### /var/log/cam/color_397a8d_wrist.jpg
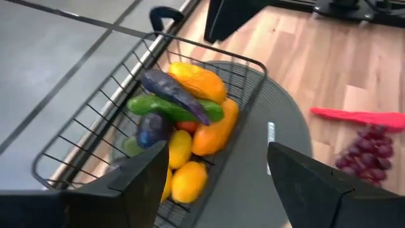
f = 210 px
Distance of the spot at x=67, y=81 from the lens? 169.4 centimeters
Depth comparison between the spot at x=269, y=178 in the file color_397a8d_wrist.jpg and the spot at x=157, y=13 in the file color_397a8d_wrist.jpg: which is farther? The spot at x=157, y=13 in the file color_397a8d_wrist.jpg
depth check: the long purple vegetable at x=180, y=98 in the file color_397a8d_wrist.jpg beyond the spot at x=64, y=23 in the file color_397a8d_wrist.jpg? Nope
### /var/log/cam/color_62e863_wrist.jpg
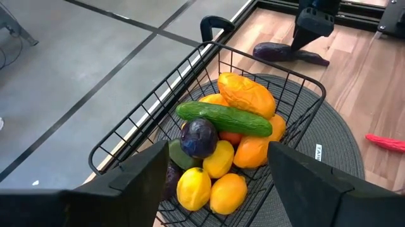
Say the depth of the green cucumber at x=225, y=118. 33.0 centimeters
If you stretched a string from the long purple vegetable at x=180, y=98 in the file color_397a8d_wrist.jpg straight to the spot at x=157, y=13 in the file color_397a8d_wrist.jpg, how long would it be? 35.6 centimeters
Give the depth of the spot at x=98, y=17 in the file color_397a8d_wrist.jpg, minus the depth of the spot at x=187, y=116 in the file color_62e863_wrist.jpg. 173.0 centimeters
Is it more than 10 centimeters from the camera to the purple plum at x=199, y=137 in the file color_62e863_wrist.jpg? Yep
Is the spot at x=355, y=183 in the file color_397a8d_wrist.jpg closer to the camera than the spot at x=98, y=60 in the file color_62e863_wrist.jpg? Yep
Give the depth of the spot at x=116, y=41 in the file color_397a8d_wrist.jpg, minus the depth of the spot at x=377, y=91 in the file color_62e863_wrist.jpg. 147.0 centimeters
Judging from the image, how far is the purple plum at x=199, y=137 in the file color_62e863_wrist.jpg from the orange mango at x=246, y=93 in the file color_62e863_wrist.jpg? 10.0 centimeters
